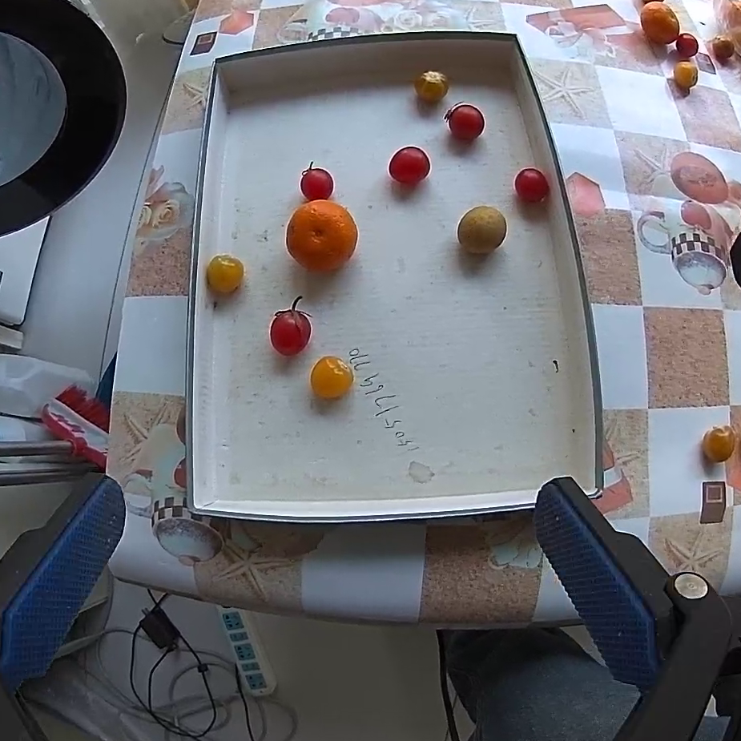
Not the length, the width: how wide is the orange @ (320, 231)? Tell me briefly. Maybe 0.038 metres.
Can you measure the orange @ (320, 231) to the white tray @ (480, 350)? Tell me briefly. About 0.107 metres apart.
